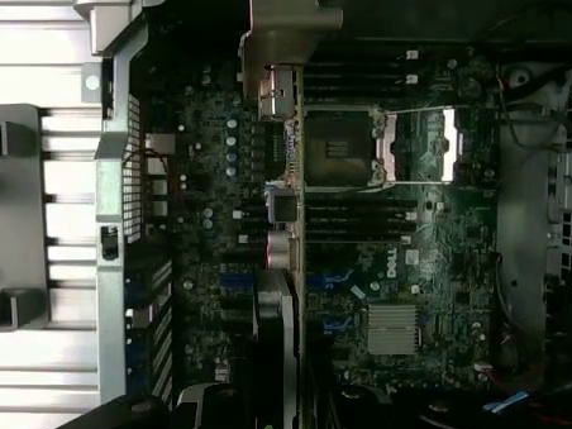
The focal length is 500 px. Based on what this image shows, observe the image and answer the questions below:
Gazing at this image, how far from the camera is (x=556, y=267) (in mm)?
473

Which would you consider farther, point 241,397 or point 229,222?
point 229,222

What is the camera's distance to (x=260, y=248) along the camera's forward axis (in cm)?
44.1

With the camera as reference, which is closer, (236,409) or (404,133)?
(236,409)

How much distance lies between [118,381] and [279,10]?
0.798ft

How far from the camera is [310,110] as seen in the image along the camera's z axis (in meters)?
0.437

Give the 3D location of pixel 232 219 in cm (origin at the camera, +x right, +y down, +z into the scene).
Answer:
(-4.8, 0.4, 43.8)

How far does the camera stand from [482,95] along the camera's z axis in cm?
44.5

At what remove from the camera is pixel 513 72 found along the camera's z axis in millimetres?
461

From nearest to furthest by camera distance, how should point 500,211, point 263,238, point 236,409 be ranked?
point 236,409
point 263,238
point 500,211

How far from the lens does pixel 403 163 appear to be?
17.43 inches

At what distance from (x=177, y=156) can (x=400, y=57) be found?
211mm

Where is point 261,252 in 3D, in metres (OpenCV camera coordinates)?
(-0.022, 0.033, 0.441)

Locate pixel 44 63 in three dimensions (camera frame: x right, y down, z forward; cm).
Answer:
(-22.0, -13.8, 43.7)

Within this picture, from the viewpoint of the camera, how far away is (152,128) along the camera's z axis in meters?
0.418

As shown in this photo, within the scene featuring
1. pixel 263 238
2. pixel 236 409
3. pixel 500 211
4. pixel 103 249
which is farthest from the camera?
pixel 500 211

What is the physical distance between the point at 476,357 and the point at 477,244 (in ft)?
0.335

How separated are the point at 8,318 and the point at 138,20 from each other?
0.955ft

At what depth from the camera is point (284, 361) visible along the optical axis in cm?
14.2

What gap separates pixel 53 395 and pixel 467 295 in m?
0.393

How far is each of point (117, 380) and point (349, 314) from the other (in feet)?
0.737

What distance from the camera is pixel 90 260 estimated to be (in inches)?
17.77
